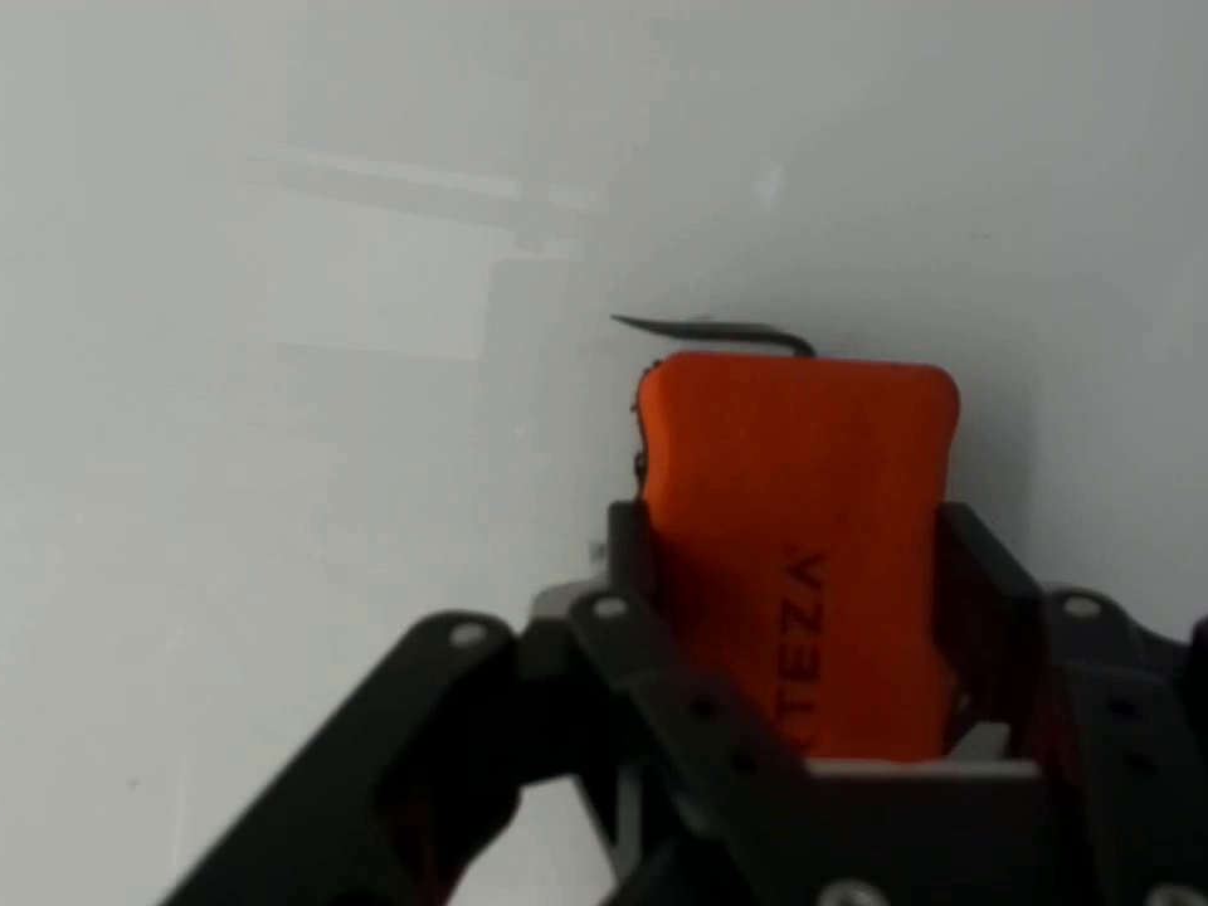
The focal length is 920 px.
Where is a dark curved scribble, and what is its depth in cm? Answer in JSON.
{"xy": [716, 330], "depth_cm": 18.5}
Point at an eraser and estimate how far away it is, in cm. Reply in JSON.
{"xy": [804, 433], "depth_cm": 15.8}
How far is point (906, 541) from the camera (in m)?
0.16
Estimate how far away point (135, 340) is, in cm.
17.3
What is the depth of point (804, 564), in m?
0.16
